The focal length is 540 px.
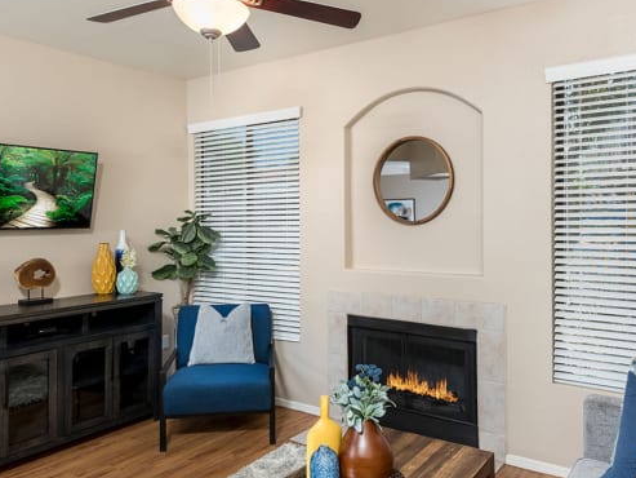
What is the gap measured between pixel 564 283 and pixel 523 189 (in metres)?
0.61

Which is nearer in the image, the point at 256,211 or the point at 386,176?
the point at 386,176

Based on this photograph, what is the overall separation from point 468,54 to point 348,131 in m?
1.03

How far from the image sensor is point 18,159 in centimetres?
379

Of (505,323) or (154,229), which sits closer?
(505,323)

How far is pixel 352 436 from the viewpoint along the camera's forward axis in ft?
6.97

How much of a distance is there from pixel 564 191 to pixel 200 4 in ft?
7.47

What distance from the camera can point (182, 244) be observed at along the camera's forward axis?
4700mm

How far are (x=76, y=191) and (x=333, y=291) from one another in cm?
208

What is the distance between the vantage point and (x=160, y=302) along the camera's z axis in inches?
167

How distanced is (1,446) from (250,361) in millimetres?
1640

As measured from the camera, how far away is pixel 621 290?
2.99 metres

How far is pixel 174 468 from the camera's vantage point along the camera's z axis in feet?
11.1

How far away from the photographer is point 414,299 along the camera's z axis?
12.2 ft

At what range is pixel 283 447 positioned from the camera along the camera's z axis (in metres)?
3.61

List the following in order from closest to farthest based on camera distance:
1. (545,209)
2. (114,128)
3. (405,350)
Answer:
(545,209), (405,350), (114,128)

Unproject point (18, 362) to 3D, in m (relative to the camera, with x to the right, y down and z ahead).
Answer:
(-1.87, 0.77, 3.43)

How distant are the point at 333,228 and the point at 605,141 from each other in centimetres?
191

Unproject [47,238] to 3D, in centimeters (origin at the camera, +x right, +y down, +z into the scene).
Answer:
(-202, 0, 410)

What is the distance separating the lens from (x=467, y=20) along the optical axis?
3452 millimetres

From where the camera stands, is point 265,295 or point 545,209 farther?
point 265,295

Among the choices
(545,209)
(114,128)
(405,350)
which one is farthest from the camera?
(114,128)

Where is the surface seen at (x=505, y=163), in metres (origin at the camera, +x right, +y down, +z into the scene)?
(1.16, -0.47, 3.33)
